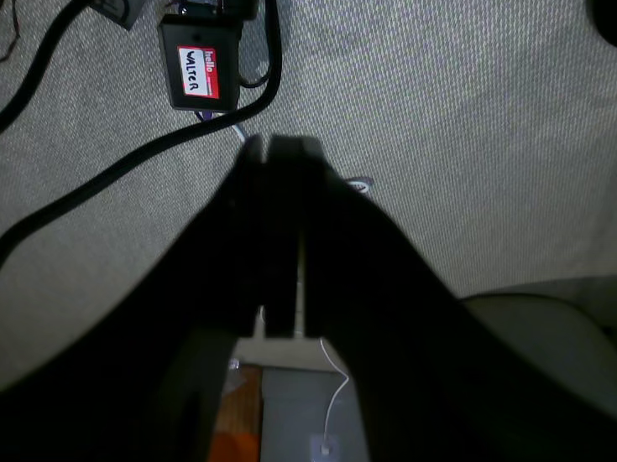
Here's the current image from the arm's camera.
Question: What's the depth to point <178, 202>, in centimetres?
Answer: 93.3 centimetres.

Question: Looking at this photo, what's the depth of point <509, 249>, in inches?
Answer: 41.6 inches.

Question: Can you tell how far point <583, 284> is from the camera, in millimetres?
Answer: 1166 millimetres.

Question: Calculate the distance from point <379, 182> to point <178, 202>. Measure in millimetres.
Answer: 407 millimetres.

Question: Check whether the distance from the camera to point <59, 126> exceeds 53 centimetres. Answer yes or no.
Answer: Yes.

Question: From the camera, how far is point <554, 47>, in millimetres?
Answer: 688 millimetres.

